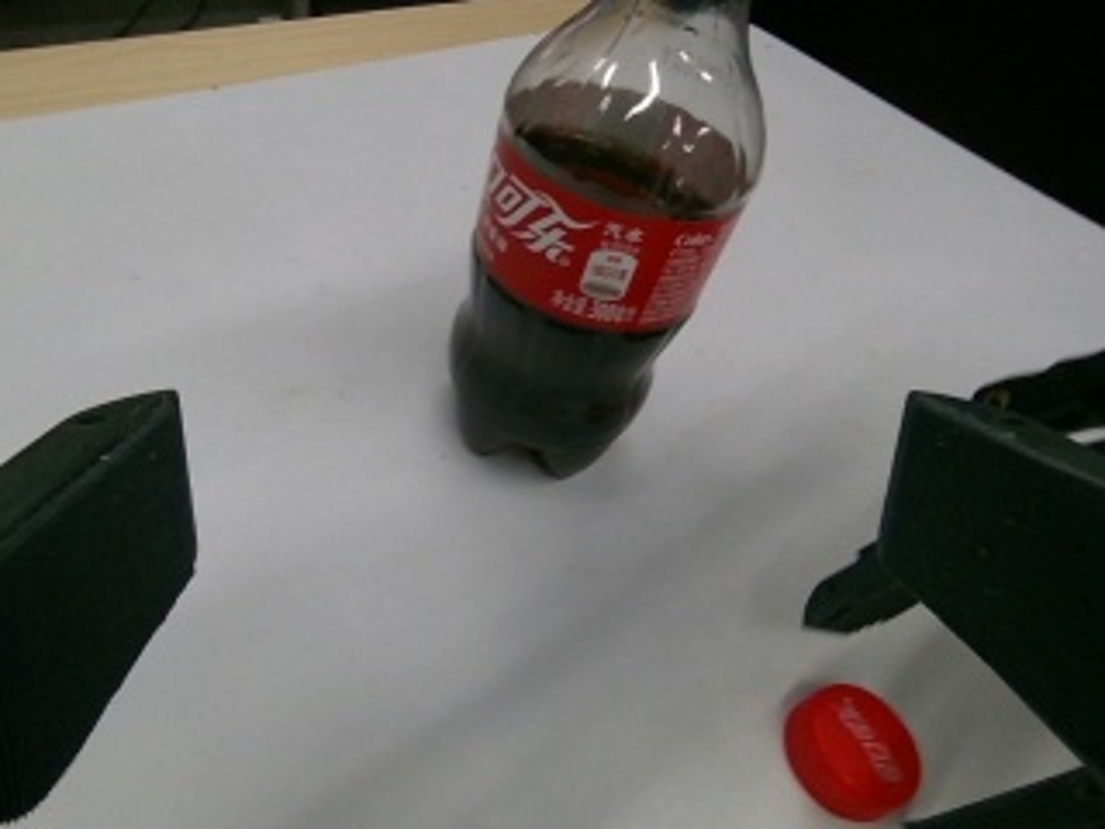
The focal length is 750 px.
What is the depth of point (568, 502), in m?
0.222
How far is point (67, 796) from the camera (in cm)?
14.8
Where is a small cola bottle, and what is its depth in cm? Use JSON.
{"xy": [630, 132], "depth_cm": 15.0}
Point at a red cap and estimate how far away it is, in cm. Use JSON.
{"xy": [851, 740], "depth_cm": 17.9}
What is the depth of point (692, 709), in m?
0.187
